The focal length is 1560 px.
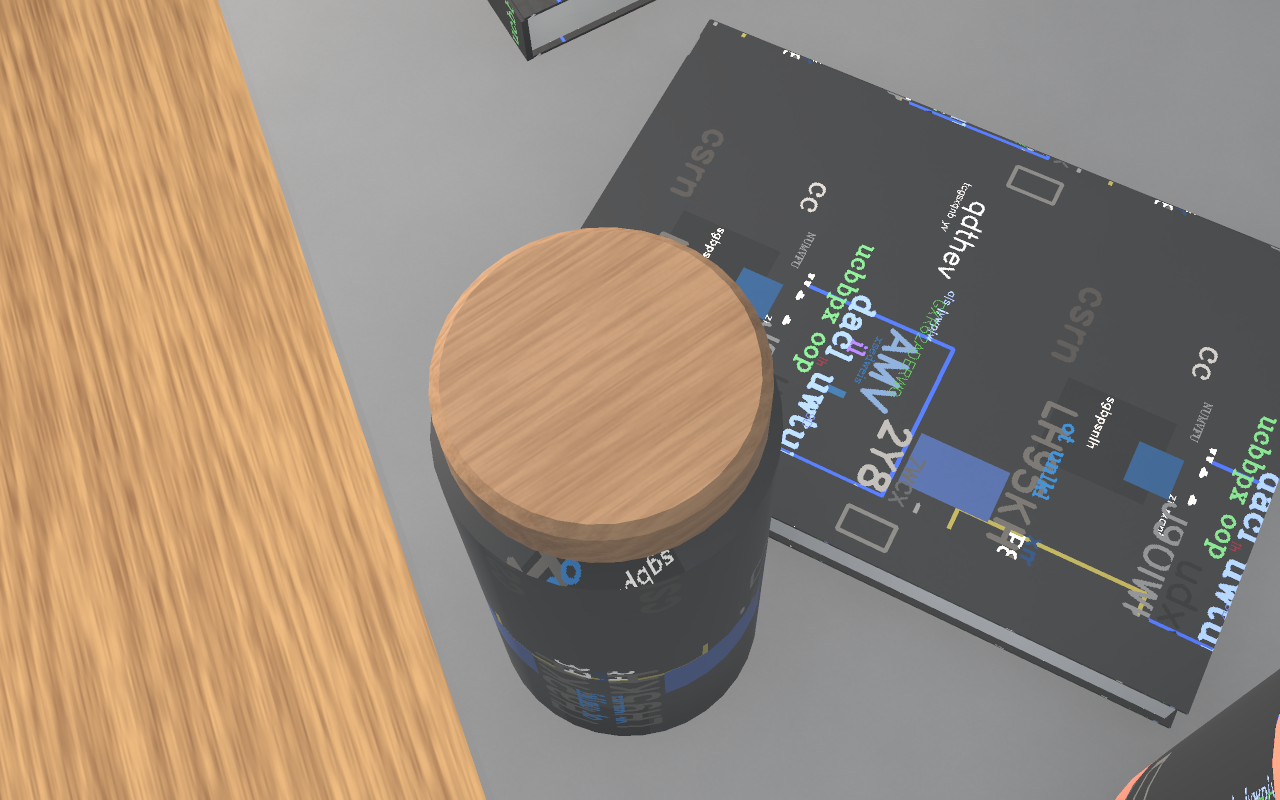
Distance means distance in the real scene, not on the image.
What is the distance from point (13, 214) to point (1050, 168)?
4.444ft

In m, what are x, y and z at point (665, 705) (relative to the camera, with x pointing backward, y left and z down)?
(-0.342, -0.006, 0.067)

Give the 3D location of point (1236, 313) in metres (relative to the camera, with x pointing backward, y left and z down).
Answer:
(-0.395, -0.151, -0.022)

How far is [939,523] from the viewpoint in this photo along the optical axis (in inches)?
14.72

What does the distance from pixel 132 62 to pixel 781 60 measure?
4.403 ft

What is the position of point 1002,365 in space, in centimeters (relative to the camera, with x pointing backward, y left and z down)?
(-39.1, -9.1, -0.9)

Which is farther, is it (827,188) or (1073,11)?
(1073,11)

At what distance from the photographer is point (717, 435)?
250mm

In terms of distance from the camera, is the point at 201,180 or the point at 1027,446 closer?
the point at 1027,446

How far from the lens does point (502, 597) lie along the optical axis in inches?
11.47

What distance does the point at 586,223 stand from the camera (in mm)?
411

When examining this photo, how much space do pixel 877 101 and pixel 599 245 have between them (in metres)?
0.183

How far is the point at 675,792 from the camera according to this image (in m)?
0.365

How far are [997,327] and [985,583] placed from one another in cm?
6.8

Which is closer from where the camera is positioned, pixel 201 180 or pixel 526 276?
pixel 526 276

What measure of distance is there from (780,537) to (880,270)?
7.4cm

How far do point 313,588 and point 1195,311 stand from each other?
109.0 centimetres

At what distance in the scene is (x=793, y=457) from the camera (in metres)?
0.382

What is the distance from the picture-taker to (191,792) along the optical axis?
1.308 meters

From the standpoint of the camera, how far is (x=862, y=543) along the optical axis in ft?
1.222

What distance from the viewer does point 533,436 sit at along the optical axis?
251 mm

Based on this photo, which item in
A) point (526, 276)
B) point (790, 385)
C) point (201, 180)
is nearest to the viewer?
point (526, 276)

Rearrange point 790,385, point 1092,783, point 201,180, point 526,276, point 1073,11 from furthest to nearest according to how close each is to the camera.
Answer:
1. point 201,180
2. point 1073,11
3. point 790,385
4. point 1092,783
5. point 526,276
